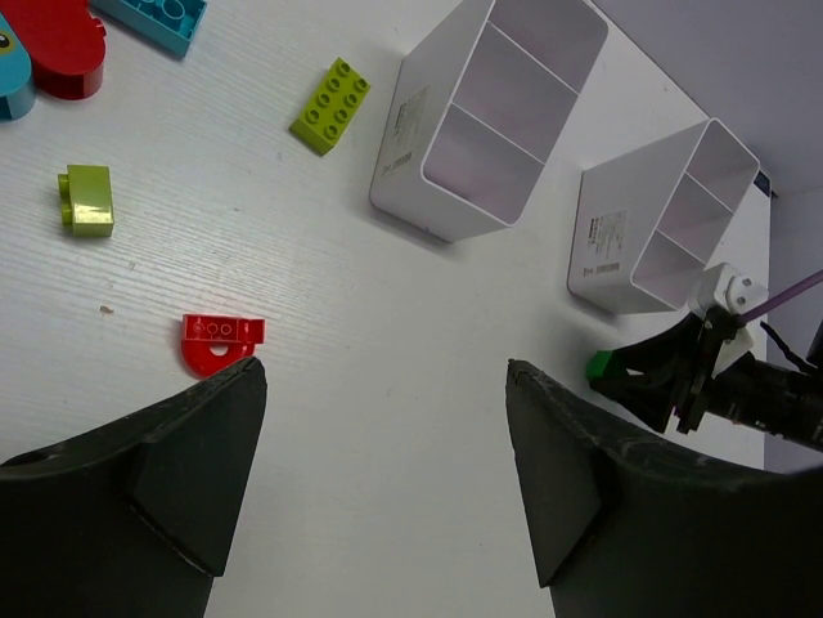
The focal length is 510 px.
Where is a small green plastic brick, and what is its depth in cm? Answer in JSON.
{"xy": [341, 93], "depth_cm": 36.7}
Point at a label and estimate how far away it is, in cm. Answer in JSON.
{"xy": [607, 228], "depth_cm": 49.3}
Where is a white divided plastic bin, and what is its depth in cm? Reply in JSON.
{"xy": [486, 90], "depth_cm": 38.0}
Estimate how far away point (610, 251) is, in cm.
48.1
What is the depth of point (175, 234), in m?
0.315
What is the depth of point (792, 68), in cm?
61.9
